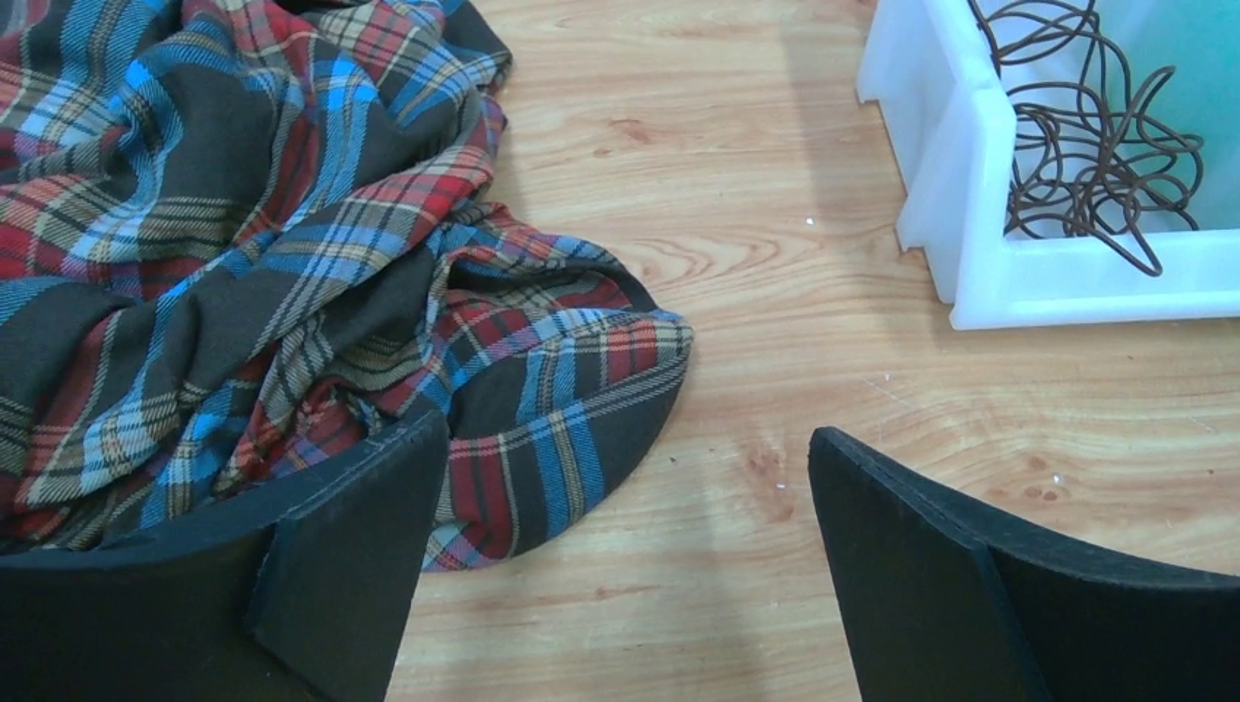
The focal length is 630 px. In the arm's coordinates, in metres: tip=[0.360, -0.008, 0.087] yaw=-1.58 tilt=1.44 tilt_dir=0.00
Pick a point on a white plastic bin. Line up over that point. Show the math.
White plastic bin: pixel (1031, 281)
Going straight down, the gripper lands at: (649, 531)
Gap right in the image: about 0.127 m
Gap up in the image: about 0.066 m
Image right, in the arm's axes = (cos(yaw), sin(yaw)) = (cos(-1.58), sin(-1.58)) = (-0.009, -1.000)
Image up, in the arm's axes = (-sin(yaw), cos(yaw)) = (1.000, -0.009)
Move = gap right * image right + gap up * image up = 0.127 * (-0.009, -1.000) + 0.066 * (1.000, -0.009) = (0.065, -0.128) m
Target = tip + move = (0.360, -0.008) + (0.065, -0.128) = (0.425, -0.136) m
Length of the move = sqrt(0.065^2 + (-0.128)^2) = 0.144 m
Already lined up (within 0.02 m)? 0.144 >= 0.02, so no
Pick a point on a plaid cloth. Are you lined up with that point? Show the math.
Plaid cloth: pixel (272, 285)
Going straight down, the gripper lands at: (649, 531)
Gap right in the image: about -0.104 m
Gap up in the image: about 0.049 m
Image right, in the arm's axes = (cos(yaw), sin(yaw)) = (cos(-1.58), sin(-1.58)) = (-0.009, -1.000)
Image up, in the arm's axes = (-sin(yaw), cos(yaw)) = (1.000, -0.009)
Move = gap right * image right + gap up * image up = -0.104 * (-0.009, -1.000) + 0.049 * (1.000, -0.009) = (0.050, 0.104) m
Target = tip + move = (0.360, -0.008) + (0.050, 0.104) = (0.410, 0.096) m
Length of the move = sqrt(0.050^2 + 0.104^2) = 0.115 m
Lined up (within 0.02 m)? 0.115 >= 0.02, so no
